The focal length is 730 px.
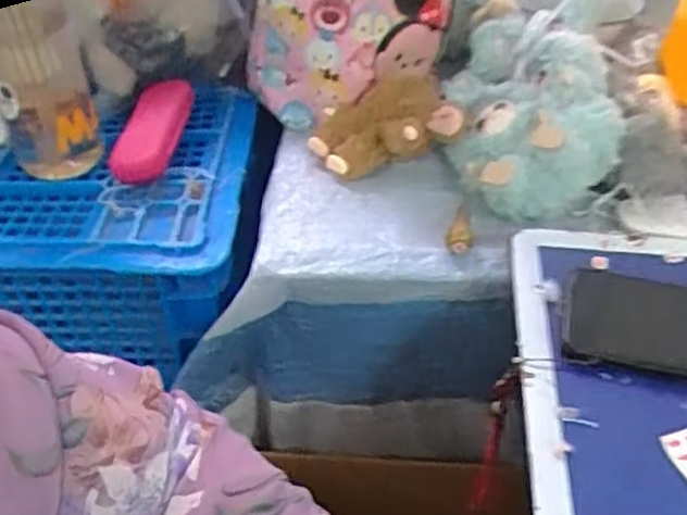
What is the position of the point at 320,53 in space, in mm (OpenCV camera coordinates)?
(-21, -180, 642)

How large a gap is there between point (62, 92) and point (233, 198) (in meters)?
0.167

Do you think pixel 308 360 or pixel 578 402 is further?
pixel 308 360

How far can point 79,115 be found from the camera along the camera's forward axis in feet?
2.062

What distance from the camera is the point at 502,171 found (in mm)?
586

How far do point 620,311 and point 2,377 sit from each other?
14.76 inches

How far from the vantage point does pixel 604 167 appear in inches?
23.80

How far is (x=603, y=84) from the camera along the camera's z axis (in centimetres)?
61.4

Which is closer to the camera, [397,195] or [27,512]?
[27,512]

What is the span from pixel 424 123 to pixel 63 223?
0.318 m

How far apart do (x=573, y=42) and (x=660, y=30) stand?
134mm

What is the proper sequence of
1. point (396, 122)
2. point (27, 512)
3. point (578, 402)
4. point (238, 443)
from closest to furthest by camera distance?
point (27, 512) < point (238, 443) < point (578, 402) < point (396, 122)

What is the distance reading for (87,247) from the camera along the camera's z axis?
0.573 m

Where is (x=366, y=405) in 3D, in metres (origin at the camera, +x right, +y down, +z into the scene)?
(0.021, 0.130, 0.640)

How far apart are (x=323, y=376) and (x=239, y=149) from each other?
230 millimetres

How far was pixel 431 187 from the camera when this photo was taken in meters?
0.633

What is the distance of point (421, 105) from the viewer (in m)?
0.632

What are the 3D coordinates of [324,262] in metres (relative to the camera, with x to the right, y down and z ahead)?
(-0.015, 0.004, 0.569)

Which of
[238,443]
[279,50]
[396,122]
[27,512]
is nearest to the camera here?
[27,512]

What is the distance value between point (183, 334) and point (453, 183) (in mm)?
266

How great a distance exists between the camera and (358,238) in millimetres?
577

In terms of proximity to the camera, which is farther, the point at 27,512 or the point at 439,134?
the point at 439,134

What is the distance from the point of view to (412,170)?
0.644 meters
